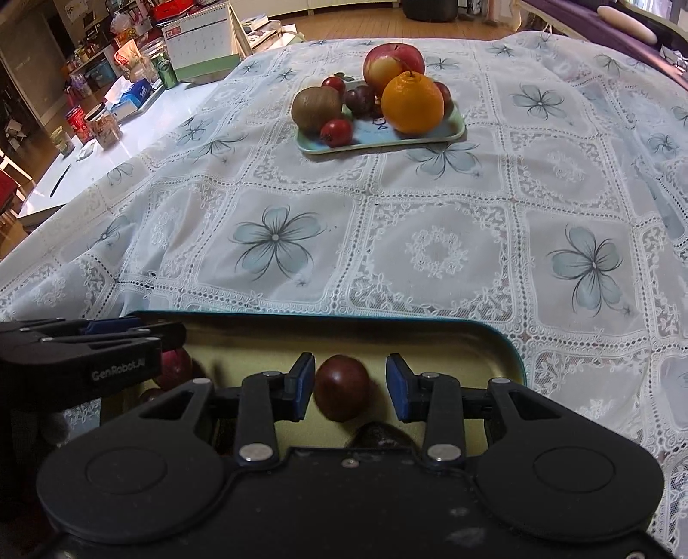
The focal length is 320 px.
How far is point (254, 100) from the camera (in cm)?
44.7
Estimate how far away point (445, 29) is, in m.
1.513
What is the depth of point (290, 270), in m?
0.255
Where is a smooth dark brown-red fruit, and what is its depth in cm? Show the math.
Pixel: (342, 394)
Endpoints: (325, 360), (358, 416)
Size in the image = sqrt((358 - 325)^2 + (416 - 360)^2) = 65 px
Real size: about 3.9 cm
Distance = focal length * real size / size in the image = 320 * 3.9 / 65 = 19.2 cm
